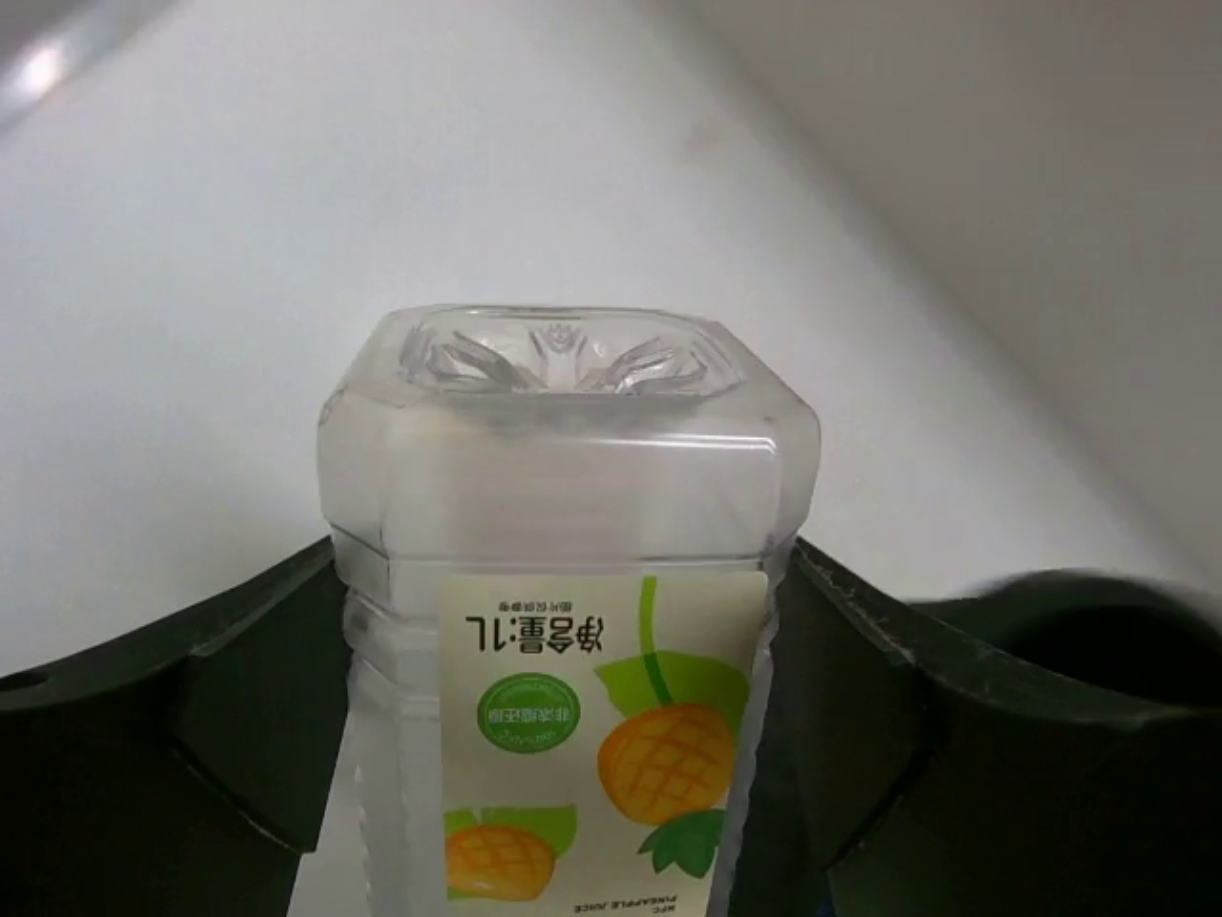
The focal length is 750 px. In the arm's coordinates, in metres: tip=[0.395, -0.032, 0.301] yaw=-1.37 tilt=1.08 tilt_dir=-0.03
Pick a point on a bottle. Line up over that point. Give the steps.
Bottle: pixel (554, 631)
Spot straight below the gripper: (569, 550)
Error right in the image ≈ -0.013 m
Error up in the image ≈ -0.014 m
Image right, in the arm's axes = (cos(yaw), sin(yaw)) = (cos(-1.37), sin(-1.37)) = (0.199, -0.980)
Image up, in the arm's axes = (-sin(yaw), cos(yaw)) = (0.980, 0.199)
Move = error right × image right + error up × image up = -0.013 × (0.199, -0.980) + (-0.014) × (0.980, 0.199) = (-0.016, 0.010) m
Goal = tip + move = (0.395, -0.032) + (-0.016, 0.010) = (0.379, -0.022) m
Length of the move = √((-0.016)² + 0.010²) = 0.019 m
Already lined up (within 0.02 m)? 0.019 < 0.02, so yes
